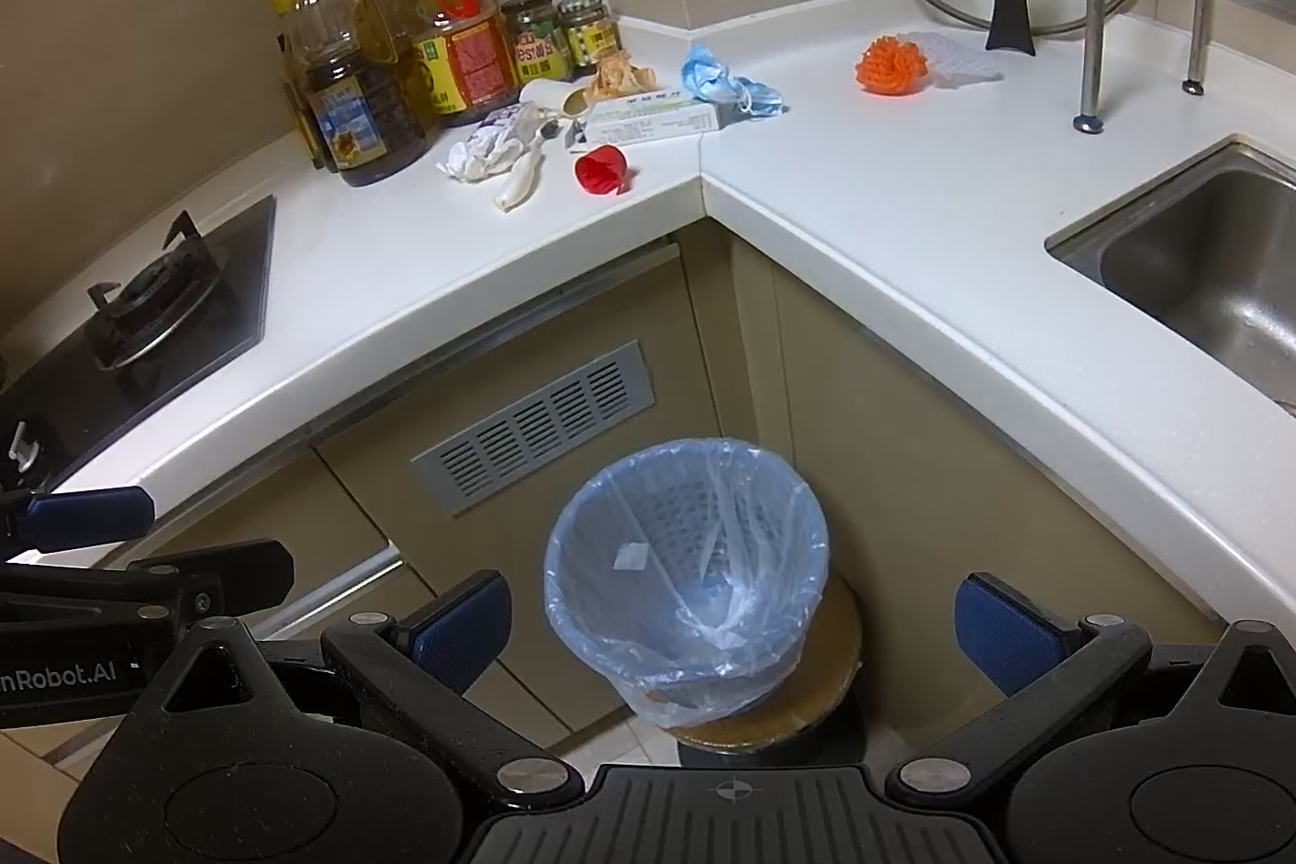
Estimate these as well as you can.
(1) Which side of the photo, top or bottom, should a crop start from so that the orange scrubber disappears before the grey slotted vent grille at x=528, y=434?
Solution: top
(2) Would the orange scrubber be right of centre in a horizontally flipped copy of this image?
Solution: no
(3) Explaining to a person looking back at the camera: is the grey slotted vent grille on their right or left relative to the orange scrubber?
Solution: right
